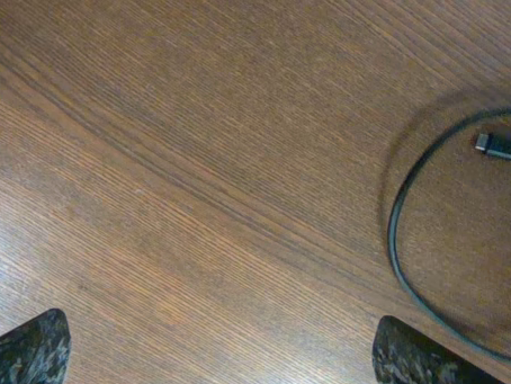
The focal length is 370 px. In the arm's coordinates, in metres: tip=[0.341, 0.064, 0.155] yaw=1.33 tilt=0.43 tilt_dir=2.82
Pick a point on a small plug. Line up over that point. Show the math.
Small plug: pixel (496, 146)
Spot straight below the gripper: (218, 243)
Error right in the image ≈ 0.201 m
Error up in the image ≈ 0.072 m
Image right, in the arm's axes = (cos(yaw), sin(yaw)) = (cos(1.33), sin(1.33)) = (0.238, 0.971)
Image up, in the arm's axes = (-sin(yaw), cos(yaw)) = (-0.971, 0.238)
Move = error right × image right + error up × image up = 0.201 × (0.238, 0.971) + 0.072 × (-0.971, 0.238) = (-0.022, 0.212) m
Target = tip + move = (0.341, 0.064) + (-0.022, 0.212) = (0.319, 0.276) m
Length of the move = √((-0.022)² + 0.212²) = 0.213 m
Lined up before the move (within 0.02 m)? 0.213 ≥ 0.02, so no
